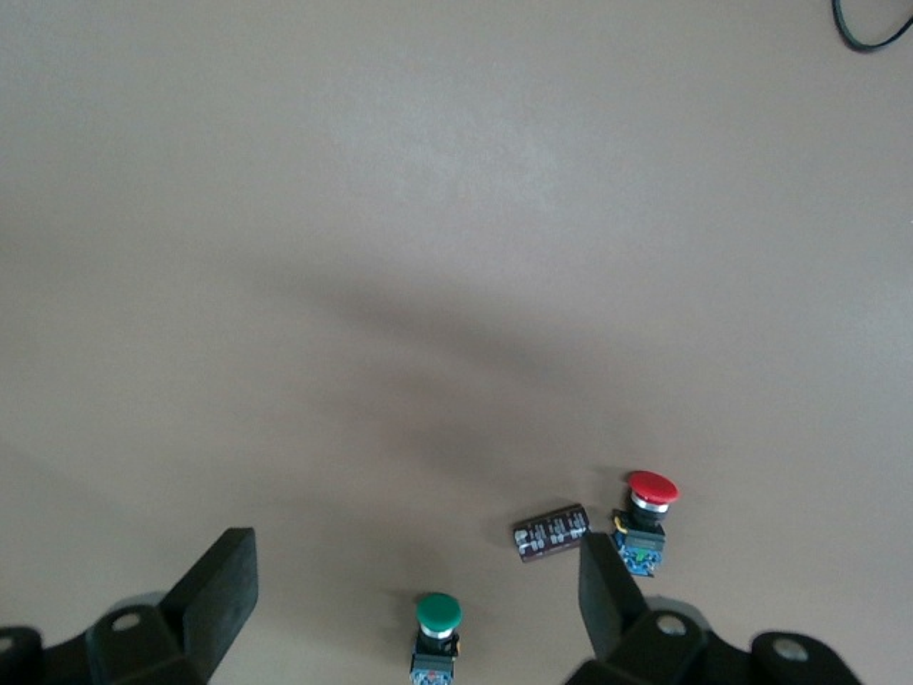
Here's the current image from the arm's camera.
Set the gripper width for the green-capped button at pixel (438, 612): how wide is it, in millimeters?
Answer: 37 mm
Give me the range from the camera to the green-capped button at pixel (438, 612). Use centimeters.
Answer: 46 cm
